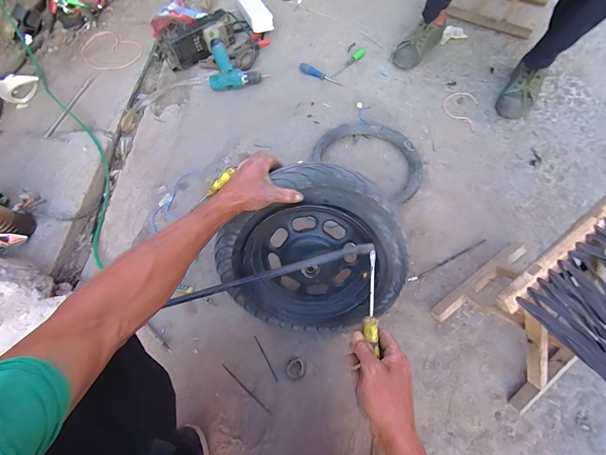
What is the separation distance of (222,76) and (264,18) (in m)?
0.34

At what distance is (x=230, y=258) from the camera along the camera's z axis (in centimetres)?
53.8

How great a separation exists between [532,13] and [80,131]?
6.079ft

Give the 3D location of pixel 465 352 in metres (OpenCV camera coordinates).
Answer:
(0.383, 0.294, 0.641)

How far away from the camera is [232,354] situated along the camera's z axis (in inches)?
25.83

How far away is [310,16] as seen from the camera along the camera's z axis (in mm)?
1198

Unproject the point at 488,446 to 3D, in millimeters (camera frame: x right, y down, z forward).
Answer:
(393, 463, 575)

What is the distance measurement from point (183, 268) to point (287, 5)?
1.36 metres

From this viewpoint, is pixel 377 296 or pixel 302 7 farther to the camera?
pixel 302 7

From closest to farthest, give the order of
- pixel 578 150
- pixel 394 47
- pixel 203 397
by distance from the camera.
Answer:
pixel 203 397 → pixel 578 150 → pixel 394 47

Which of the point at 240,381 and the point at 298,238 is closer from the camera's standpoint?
the point at 298,238

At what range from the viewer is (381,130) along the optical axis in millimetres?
869

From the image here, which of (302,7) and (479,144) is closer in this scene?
(479,144)

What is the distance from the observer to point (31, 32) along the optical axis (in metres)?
1.18

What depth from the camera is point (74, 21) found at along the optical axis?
1.23 m

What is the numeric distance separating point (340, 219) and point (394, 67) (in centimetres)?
80.6

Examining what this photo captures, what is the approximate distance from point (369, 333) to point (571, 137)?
100.7 cm

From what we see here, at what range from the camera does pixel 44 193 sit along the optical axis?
85.2 cm

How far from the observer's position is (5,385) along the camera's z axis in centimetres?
20.3

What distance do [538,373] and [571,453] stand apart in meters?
0.19

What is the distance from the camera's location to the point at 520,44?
1.07 metres

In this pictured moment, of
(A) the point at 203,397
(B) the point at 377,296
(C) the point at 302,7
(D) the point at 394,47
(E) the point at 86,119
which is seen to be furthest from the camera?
(C) the point at 302,7

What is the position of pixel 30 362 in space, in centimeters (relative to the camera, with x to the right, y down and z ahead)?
(-22.5, 11.1, 22.4)
